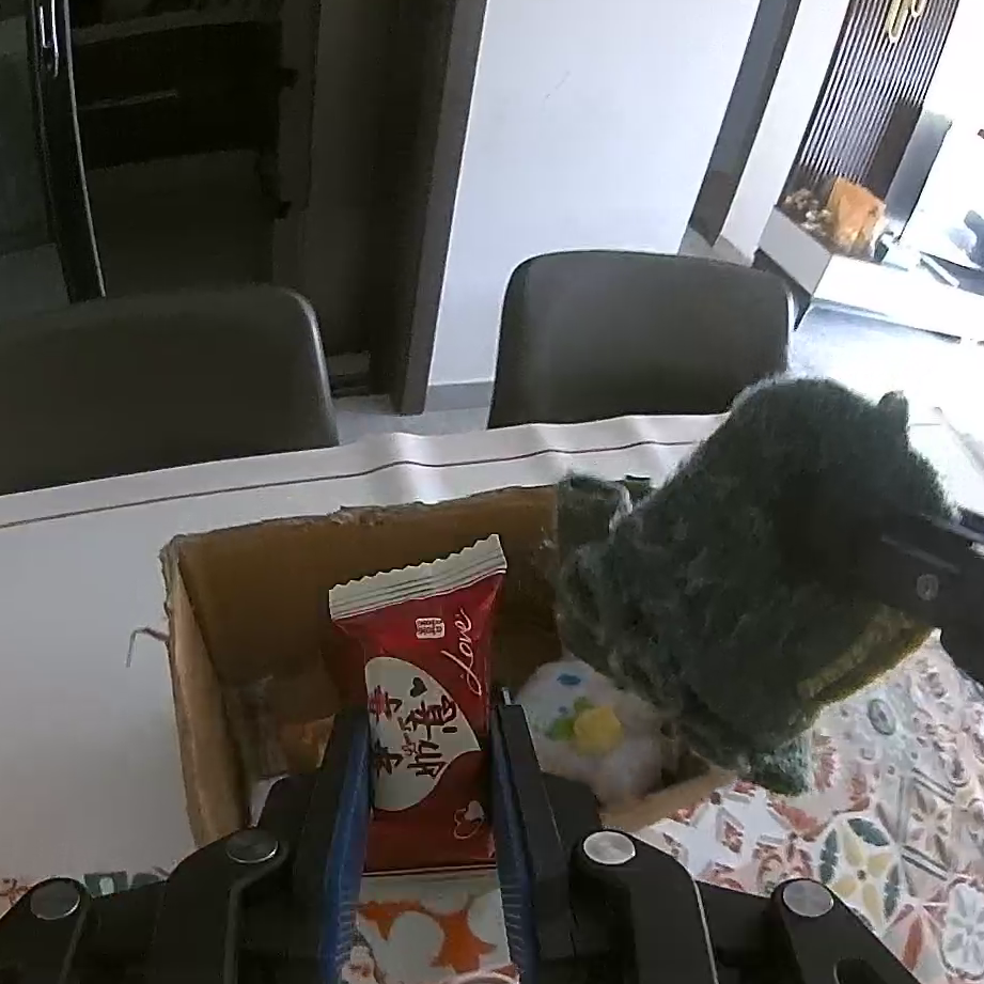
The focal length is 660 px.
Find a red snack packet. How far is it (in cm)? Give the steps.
Location: (415, 621)
Opposite edges: (415, 565), (457, 866)
Span in pixels = sqrt((457 - 415)**2 + (866 - 565)**2) = 304 px
True span ~ 5.7 cm
Distance from the camera = focal length * true span / span in pixels = 660 * 5.7 / 304 = 12.4 cm
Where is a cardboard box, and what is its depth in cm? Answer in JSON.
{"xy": [249, 591], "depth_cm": 29.7}
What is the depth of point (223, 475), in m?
0.485
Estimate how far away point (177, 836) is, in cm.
32.6
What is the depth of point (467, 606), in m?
0.117
